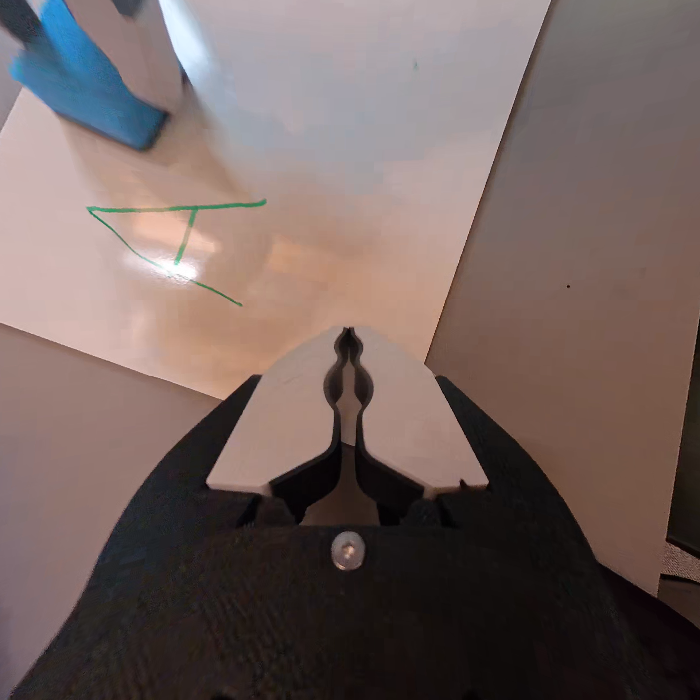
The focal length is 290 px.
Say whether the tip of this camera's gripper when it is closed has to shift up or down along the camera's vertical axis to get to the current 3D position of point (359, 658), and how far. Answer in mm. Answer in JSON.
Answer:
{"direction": "down", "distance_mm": 50}

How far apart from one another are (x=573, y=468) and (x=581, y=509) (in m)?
0.021

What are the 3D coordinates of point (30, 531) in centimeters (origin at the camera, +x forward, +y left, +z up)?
(13.4, 14.6, -8.3)

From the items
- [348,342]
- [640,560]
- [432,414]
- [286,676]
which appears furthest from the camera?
[640,560]

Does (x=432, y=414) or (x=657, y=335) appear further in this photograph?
(x=657, y=335)

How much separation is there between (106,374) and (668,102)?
336mm

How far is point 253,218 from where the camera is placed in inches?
5.85

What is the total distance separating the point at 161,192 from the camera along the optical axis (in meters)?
0.146

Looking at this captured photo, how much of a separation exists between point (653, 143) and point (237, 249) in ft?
0.781

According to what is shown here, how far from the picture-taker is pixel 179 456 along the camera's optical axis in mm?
70

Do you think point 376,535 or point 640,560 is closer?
point 376,535

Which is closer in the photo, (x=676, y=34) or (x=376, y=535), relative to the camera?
(x=376, y=535)

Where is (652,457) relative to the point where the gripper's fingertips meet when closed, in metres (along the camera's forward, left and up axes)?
(0.012, -0.161, -0.066)

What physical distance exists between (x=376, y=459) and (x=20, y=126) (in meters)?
0.226

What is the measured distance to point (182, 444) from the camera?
0.073 m

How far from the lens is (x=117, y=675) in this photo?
38mm

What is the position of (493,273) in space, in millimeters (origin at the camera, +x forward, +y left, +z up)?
(156, -76, 40)

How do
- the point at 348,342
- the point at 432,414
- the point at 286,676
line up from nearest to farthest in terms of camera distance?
the point at 286,676 → the point at 432,414 → the point at 348,342

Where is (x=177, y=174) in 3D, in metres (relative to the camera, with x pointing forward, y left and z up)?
(0.147, 0.086, 0.088)

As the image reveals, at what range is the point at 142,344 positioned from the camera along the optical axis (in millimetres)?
142

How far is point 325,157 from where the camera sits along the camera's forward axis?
0.153 meters

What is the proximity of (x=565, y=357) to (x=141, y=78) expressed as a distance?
22.8 centimetres

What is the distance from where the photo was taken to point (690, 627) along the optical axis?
0.465 ft

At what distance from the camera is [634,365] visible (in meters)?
0.158

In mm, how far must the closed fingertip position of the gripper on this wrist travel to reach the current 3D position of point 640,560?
192

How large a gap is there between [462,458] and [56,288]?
189 millimetres

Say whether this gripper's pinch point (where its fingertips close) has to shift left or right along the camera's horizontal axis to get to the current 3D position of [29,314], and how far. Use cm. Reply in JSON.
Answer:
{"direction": "left", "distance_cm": 15.1}
